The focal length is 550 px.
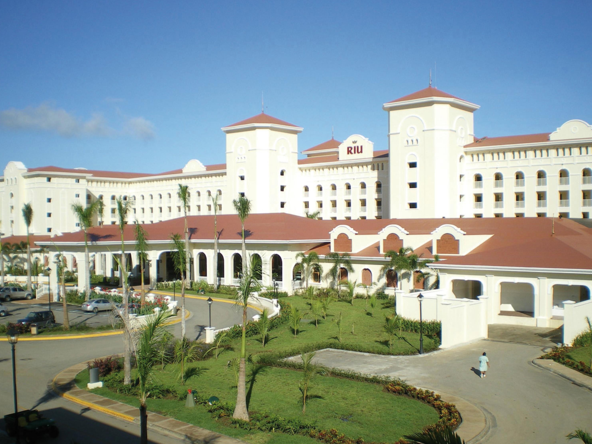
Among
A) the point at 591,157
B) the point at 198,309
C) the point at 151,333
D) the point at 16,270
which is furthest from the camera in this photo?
the point at 16,270

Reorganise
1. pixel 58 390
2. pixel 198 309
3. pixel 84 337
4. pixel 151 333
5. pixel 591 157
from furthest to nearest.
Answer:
1. pixel 591 157
2. pixel 198 309
3. pixel 84 337
4. pixel 58 390
5. pixel 151 333

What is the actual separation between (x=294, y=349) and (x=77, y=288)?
2775cm

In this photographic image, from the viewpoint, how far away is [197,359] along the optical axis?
2305 cm

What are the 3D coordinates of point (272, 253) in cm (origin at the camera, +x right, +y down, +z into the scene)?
(-190, 253, 4413)

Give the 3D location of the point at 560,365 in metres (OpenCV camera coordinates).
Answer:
(10.14, 5.49, 21.13)

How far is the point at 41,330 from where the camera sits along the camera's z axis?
29596mm

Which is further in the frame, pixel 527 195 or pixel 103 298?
pixel 527 195

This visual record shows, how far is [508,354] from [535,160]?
3599cm

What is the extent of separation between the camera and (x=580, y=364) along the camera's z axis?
67.1 feet

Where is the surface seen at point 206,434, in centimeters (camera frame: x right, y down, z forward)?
(-241, 571, 1491)

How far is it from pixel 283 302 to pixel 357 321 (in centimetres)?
760

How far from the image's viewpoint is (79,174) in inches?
3007

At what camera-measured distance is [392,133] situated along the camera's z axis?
56.9 metres

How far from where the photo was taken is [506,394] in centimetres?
1801

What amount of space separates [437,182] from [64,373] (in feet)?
135

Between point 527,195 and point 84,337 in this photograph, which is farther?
point 527,195

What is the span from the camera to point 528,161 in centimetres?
5444

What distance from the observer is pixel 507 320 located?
29952 millimetres

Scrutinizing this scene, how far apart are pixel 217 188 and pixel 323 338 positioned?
47.6 metres

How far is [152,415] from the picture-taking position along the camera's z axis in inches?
650

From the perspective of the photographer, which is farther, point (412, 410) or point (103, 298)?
point (103, 298)

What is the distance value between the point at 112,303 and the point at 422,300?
54.2ft
